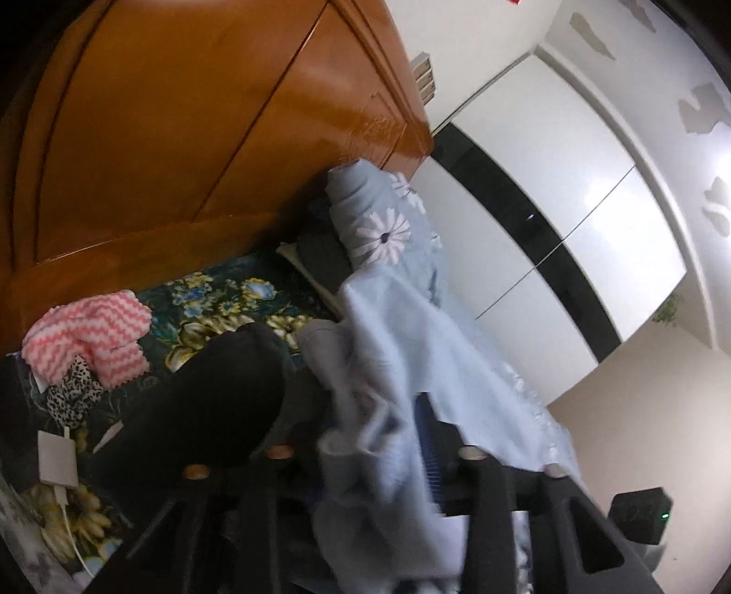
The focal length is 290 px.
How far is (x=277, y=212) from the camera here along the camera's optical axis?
0.551 metres

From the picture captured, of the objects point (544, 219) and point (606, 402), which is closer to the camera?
point (544, 219)

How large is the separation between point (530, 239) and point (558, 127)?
807 millimetres

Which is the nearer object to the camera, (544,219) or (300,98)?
(300,98)

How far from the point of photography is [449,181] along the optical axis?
157.4 centimetres

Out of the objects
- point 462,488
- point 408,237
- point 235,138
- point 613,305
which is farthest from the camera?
point 613,305

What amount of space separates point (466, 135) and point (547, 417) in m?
1.816

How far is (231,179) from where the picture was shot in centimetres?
36.2

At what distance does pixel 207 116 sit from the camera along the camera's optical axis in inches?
9.25

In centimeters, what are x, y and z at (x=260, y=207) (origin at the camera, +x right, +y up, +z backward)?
(-19.6, 17.0, -48.7)

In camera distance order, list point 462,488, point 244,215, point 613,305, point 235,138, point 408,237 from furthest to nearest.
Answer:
point 613,305 > point 408,237 > point 244,215 > point 235,138 > point 462,488

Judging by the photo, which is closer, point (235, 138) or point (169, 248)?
point (235, 138)

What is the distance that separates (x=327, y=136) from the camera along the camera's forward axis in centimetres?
46.2

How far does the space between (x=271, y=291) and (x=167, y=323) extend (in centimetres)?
24.0

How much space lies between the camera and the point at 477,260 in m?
1.661

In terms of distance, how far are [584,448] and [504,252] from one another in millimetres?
2158

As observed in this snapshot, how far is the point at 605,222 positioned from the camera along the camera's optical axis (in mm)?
1318

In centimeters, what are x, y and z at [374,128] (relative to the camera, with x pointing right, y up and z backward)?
(1.8, 40.5, -59.5)

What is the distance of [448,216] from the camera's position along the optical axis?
163.6 cm

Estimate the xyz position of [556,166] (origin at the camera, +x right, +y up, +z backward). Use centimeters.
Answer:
(116.7, 84.3, -133.8)

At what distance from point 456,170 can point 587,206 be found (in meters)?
0.901

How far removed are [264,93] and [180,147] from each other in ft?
0.390

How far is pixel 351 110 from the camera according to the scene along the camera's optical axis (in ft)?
1.489
